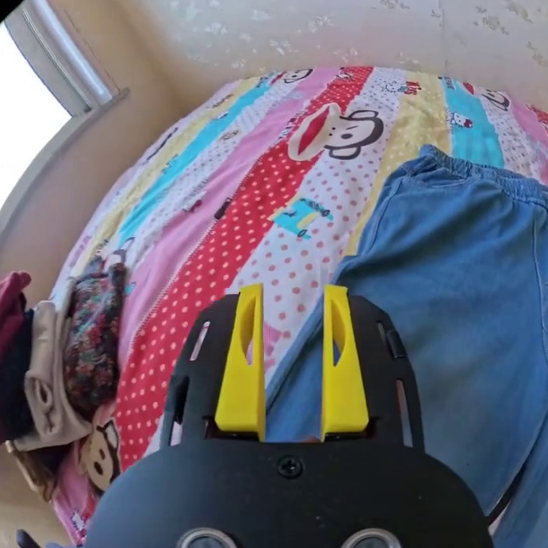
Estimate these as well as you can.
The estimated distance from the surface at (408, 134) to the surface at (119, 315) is 20.2 inches.
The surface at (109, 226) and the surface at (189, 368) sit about 21.5 inches from each other.
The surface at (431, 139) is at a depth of 10.0 inches.
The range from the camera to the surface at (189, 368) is 2.9 inches.
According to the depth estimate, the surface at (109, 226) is 17.6 inches from the camera.
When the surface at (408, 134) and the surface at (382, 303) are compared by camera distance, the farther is the surface at (408, 134).
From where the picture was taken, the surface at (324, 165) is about 11.1 inches away.
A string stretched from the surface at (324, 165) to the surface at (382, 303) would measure 8.2 inches.
